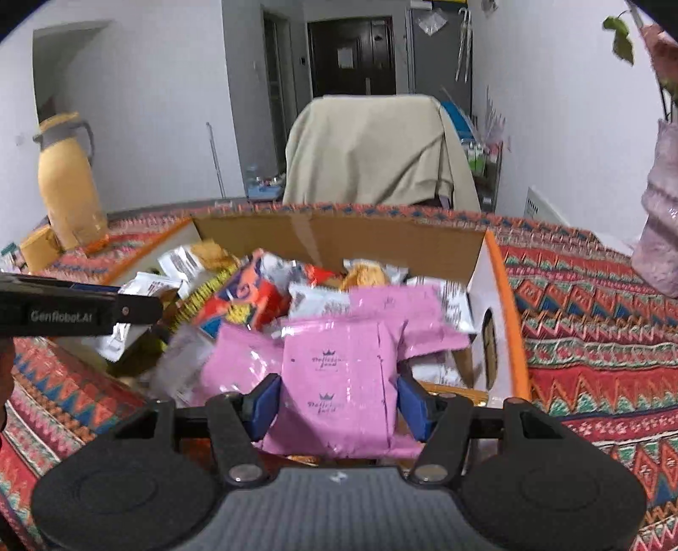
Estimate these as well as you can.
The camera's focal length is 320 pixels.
Under 70 centimeters from the camera, the box at pixel [339, 237]? Yep.
Tell me: point [584, 317] or the pink snack pouch at pixel [339, 381], which is nearer the camera? The pink snack pouch at pixel [339, 381].
What's the z-distance of point [293, 43] from the camera, in cm? 293.8 centimeters.
